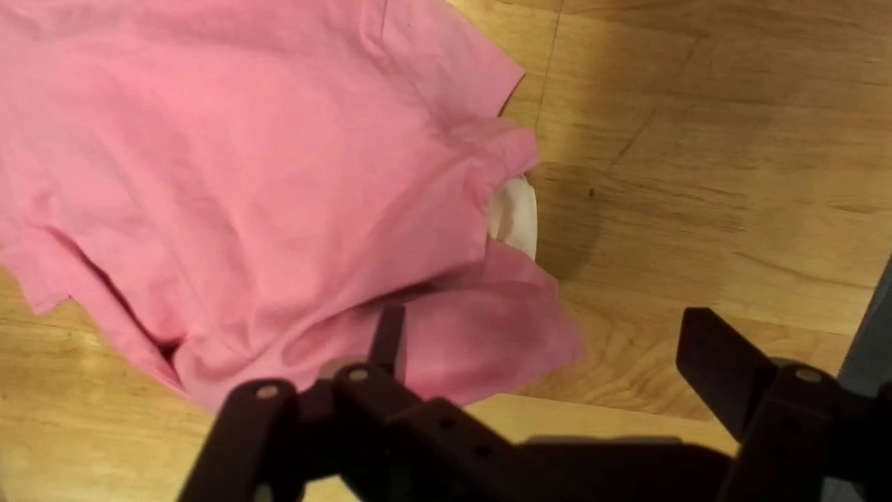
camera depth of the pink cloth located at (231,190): 21.3 cm
